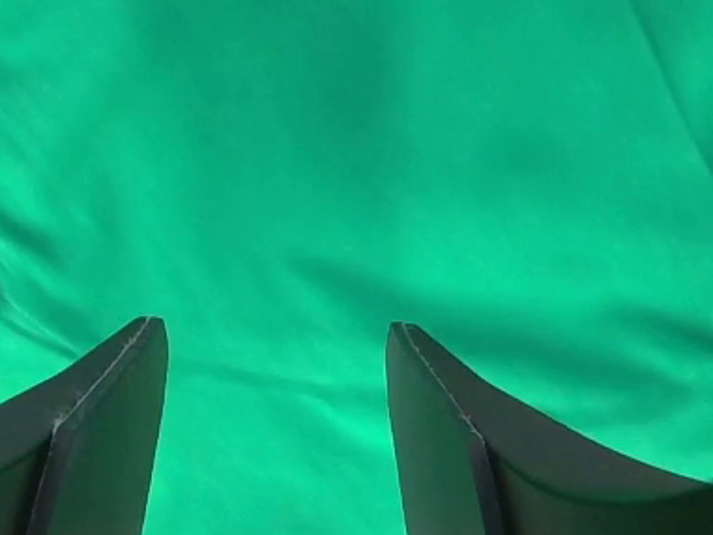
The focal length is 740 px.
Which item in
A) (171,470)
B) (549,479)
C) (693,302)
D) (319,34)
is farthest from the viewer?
(171,470)

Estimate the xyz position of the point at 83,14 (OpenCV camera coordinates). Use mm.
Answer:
(-67, -63, 173)

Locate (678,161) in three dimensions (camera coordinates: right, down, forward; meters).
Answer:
(0.076, -0.025, 0.180)

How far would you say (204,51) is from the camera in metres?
0.176

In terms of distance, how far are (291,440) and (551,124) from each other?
12.3 centimetres

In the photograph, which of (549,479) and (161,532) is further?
(161,532)

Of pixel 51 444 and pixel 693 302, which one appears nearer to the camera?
pixel 51 444

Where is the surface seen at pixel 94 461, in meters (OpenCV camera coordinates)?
(-0.035, 0.026, 0.095)

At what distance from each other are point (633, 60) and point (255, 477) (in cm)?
16.6

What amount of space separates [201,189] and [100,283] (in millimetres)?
45

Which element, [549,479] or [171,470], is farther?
[171,470]

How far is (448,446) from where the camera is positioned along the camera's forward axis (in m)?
0.098

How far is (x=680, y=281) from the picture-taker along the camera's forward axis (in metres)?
0.194

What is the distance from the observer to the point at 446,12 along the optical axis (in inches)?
6.61

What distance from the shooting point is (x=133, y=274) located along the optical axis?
8.13 inches

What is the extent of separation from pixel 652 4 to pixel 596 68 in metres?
0.017

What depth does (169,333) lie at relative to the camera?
0.215 m

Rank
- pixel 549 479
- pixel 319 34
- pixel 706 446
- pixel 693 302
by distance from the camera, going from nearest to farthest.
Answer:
pixel 549 479
pixel 319 34
pixel 693 302
pixel 706 446

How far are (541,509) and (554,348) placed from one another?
0.147 metres

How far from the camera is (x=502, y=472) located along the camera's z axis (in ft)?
0.256

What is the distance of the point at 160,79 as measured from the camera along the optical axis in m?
0.180

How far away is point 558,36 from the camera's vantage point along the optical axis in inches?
6.66
